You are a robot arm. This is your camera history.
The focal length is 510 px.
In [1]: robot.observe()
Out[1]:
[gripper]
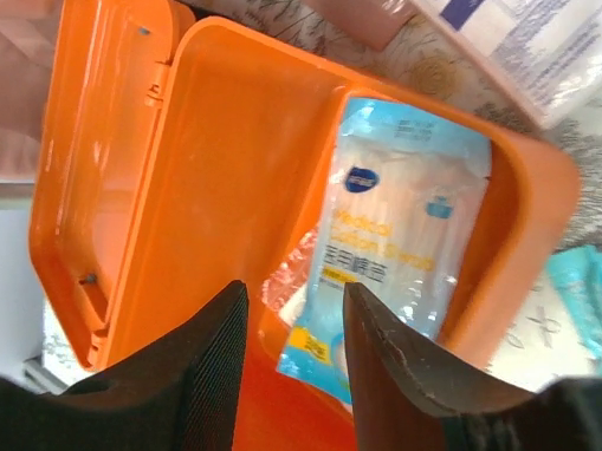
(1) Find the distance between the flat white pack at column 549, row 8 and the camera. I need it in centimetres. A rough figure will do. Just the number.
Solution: 22
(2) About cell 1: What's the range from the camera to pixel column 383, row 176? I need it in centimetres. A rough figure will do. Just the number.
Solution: 29
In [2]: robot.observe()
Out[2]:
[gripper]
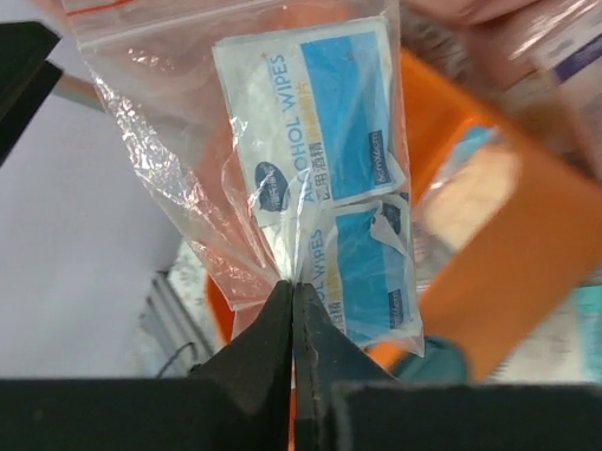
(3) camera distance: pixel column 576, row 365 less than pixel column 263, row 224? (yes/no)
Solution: no
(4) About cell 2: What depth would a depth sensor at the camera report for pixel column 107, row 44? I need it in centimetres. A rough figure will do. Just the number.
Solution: 13
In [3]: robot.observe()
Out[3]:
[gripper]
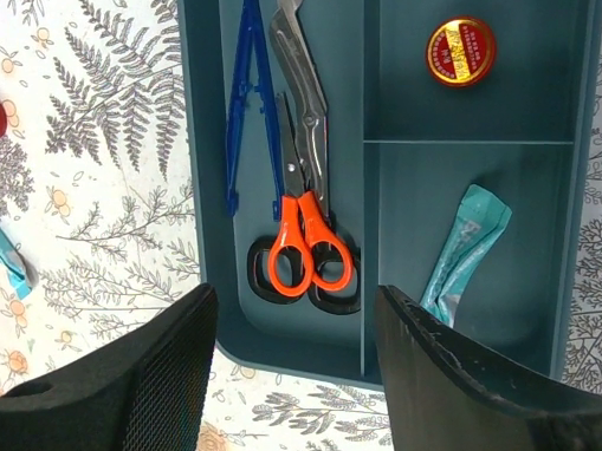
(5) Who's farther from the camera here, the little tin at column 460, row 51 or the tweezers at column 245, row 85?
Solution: tweezers
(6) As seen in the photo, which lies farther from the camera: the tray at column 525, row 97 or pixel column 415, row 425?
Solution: tray at column 525, row 97
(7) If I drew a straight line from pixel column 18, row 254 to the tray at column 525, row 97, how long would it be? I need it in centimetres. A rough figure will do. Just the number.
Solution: 30
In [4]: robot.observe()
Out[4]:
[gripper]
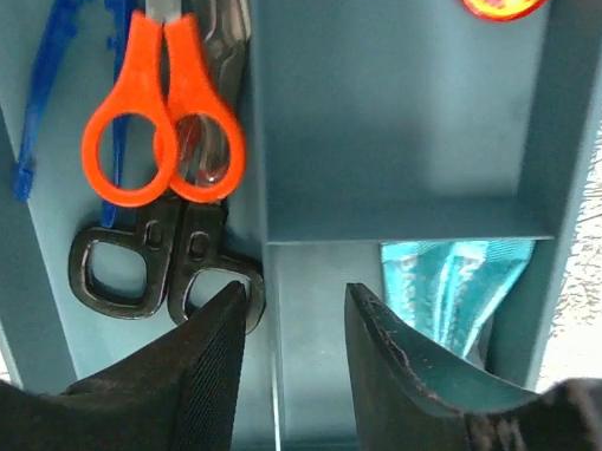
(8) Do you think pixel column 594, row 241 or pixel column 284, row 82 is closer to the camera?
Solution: pixel column 284, row 82
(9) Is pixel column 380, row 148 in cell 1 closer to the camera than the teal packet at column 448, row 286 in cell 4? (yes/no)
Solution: no
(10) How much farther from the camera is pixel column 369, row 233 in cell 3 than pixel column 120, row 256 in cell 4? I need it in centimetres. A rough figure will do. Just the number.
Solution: 6
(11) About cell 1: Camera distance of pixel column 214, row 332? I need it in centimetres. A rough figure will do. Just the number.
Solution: 10
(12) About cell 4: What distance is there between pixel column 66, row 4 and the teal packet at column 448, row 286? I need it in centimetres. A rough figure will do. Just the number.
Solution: 14
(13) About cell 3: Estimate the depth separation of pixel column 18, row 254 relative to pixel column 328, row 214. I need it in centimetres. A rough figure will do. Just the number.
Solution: 9
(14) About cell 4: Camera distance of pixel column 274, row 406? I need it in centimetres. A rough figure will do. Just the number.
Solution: 18
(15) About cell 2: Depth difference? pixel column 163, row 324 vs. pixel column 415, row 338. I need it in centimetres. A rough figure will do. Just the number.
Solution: 55
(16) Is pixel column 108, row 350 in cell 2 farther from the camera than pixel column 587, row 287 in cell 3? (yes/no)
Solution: yes
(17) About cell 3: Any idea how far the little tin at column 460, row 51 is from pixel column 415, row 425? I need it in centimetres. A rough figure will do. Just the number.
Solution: 15
